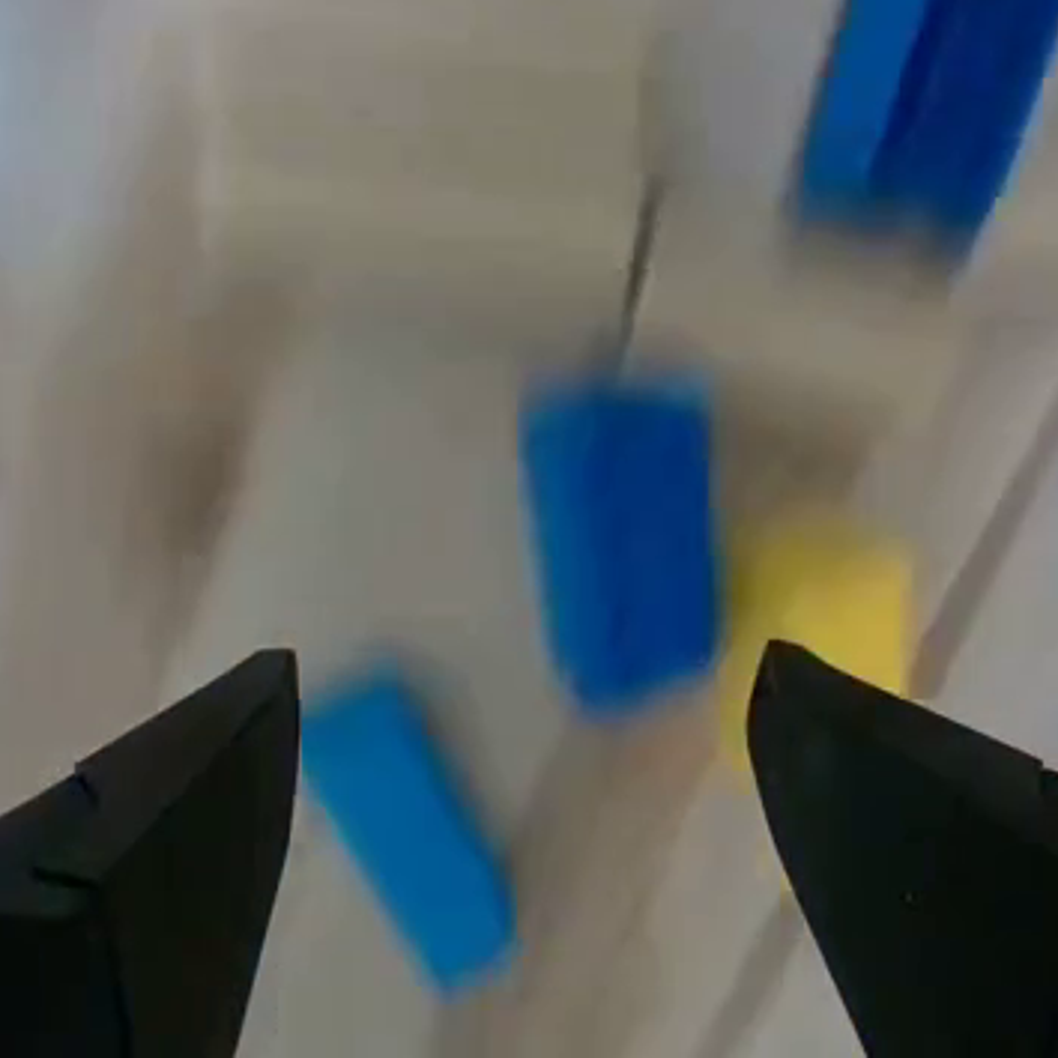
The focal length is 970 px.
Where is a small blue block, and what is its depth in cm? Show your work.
Position in the image: (378, 772)
Opposite edges: (357, 860), (458, 808)
Size in the image = √((458 - 357)² + (860 - 808)²) = 114 px
Real size ≈ 2.4 cm
Distance from the camera = focal length × real size / size in the image = 970 × 2.4 / 114 = 20.4 cm
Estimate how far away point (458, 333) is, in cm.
18.2
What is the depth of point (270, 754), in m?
0.091
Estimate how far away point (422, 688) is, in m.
0.209
